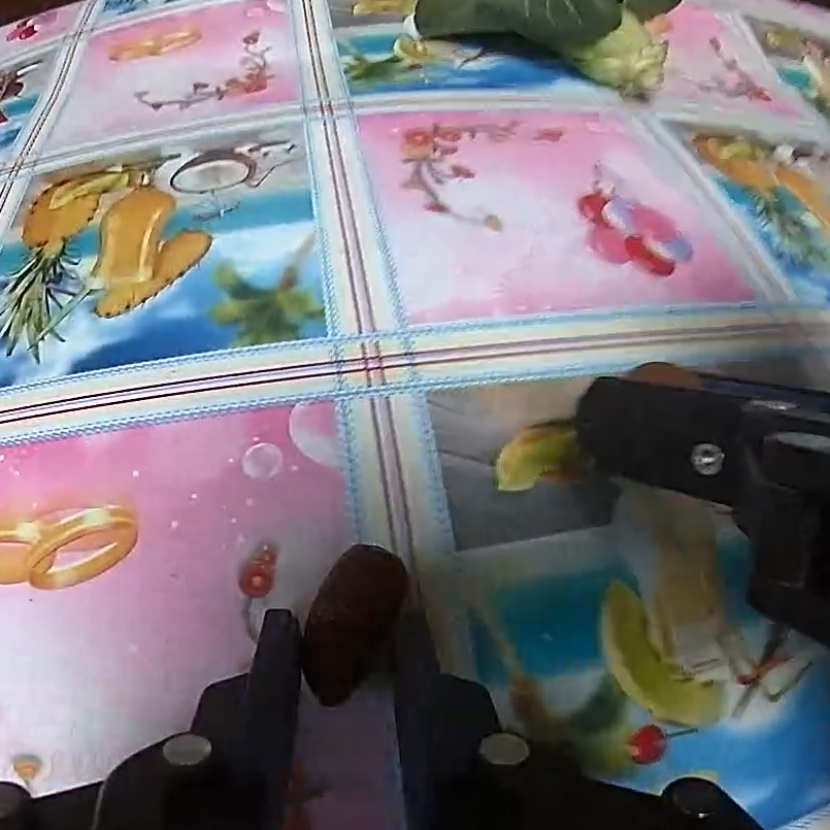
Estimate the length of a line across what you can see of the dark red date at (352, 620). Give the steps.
Physical span ≈ 3.3 cm
Opposite edges: (330, 706), (373, 546)
Span in pixels = sqrt((373 - 330)^2 + (706 - 546)^2) = 166 px
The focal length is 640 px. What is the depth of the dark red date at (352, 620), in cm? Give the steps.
Distance = focal length * physical span / span in pixels = 640 * 3.3 / 166 = 12.7 cm
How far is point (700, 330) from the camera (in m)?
0.17
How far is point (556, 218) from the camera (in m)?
0.20
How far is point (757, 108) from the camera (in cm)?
25.7
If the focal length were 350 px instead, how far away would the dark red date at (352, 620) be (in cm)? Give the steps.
Distance = focal length * physical span / span in pixels = 350 * 3.3 / 166 = 7.0 cm
